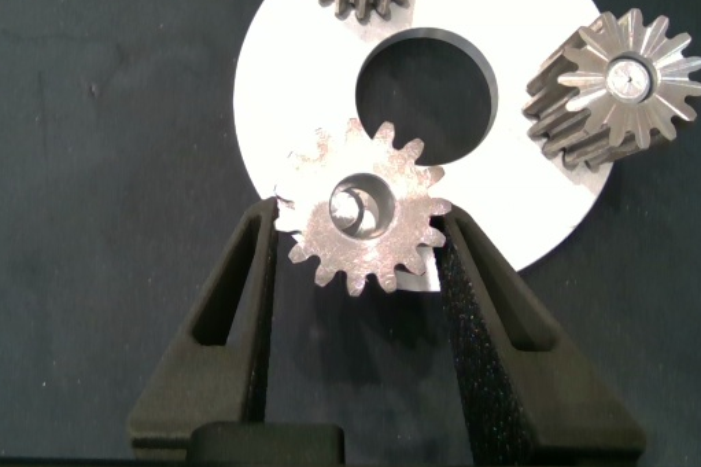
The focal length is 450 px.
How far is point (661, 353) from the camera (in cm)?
16.3
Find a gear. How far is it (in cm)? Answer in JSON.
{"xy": [358, 206], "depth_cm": 11.4}
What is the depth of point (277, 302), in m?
0.17
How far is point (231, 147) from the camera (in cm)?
17.2
